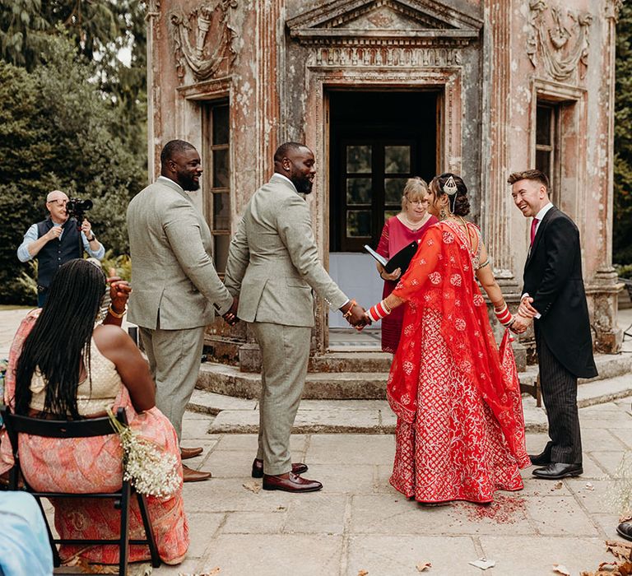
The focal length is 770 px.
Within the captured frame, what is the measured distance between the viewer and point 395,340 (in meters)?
5.77

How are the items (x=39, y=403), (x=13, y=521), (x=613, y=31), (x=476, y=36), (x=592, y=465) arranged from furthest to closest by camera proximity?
1. (x=613, y=31)
2. (x=476, y=36)
3. (x=592, y=465)
4. (x=39, y=403)
5. (x=13, y=521)

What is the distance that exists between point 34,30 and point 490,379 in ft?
71.9

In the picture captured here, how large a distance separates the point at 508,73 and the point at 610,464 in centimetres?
366

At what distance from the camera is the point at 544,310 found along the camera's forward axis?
4.95 m

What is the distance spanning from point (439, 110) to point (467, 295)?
3.28m

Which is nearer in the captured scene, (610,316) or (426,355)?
(426,355)

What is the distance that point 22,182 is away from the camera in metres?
18.5

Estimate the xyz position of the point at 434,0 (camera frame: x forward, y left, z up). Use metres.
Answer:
(6.93, -1.06, 2.57)

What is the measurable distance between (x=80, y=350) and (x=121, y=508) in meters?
0.69

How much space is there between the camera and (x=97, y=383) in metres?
3.29

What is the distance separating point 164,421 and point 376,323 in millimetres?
6171

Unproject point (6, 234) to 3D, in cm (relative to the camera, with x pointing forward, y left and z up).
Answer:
(1833, 733, 128)

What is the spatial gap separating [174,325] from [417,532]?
6.02 feet

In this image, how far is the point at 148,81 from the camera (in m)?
8.08

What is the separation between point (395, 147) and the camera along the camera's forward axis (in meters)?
10.9

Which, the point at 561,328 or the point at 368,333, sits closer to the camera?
the point at 561,328

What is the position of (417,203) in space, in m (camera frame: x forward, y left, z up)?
(6.33, -0.83, 0.69)

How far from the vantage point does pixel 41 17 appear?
909 inches

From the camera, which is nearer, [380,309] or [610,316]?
[380,309]

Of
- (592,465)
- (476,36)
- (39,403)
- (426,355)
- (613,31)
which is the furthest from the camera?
(613,31)

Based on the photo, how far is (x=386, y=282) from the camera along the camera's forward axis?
6031mm

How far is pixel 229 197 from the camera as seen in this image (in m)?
7.77
